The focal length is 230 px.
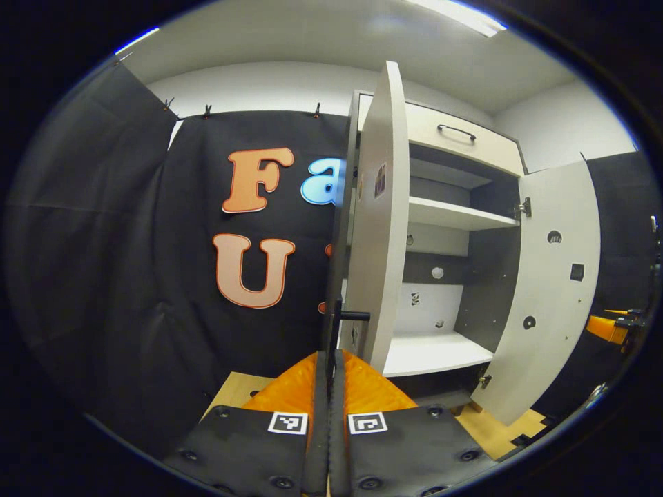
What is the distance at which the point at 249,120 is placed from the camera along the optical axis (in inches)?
14.44

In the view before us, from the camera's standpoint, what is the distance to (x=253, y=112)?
0.369m

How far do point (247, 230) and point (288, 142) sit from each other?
0.674ft

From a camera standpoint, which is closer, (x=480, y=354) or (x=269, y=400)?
(x=269, y=400)

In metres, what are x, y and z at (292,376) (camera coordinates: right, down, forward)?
(-0.020, 0.076, 0.097)

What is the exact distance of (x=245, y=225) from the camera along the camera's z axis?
0.359 m

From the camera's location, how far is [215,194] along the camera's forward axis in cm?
35.5

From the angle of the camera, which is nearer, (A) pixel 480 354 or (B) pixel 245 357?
(A) pixel 480 354

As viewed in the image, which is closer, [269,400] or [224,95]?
[269,400]

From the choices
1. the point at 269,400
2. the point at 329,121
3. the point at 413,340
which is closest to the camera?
the point at 269,400

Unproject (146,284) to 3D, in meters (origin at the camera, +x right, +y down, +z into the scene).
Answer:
(-0.331, 0.072, 0.286)

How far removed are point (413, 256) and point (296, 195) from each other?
0.223 m

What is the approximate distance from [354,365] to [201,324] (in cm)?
36.4

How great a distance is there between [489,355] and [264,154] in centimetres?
50.6

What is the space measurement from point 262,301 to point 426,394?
0.308 meters

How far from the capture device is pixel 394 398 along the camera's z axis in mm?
74

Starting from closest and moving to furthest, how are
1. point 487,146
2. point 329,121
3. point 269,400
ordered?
point 269,400 < point 487,146 < point 329,121

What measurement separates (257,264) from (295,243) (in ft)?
0.256

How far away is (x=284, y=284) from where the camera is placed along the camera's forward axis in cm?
36.3

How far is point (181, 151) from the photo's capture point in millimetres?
338

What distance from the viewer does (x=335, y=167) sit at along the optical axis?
1.231 feet

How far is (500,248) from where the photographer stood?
23.2 cm

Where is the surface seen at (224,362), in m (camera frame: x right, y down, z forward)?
(-0.216, 0.261, 0.354)
